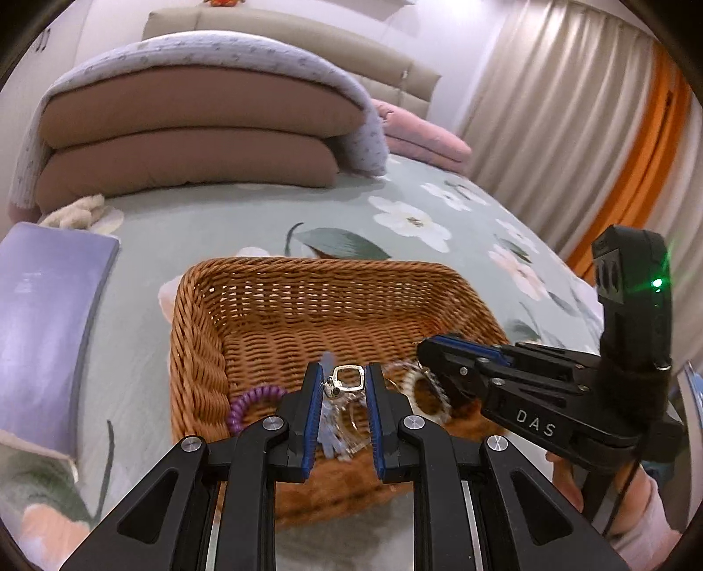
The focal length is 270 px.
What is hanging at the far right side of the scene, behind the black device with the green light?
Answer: Long curtains are hanging there, in beige and orange.
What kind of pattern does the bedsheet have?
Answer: It has a print of large pale flowers and green leaves.
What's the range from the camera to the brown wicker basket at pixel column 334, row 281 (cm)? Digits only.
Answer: 24.5
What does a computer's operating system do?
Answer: It manages the computer's hardware and lets other programs run on it.
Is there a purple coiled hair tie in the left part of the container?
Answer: Yes, a purple coiled hair tie is lying there.
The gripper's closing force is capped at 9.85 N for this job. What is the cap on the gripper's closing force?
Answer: 9.85 N
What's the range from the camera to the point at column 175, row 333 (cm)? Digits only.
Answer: 14.4
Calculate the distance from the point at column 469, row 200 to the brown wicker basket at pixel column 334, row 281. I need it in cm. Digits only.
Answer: 92.5
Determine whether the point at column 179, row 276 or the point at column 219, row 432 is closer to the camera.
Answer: point at column 219, row 432
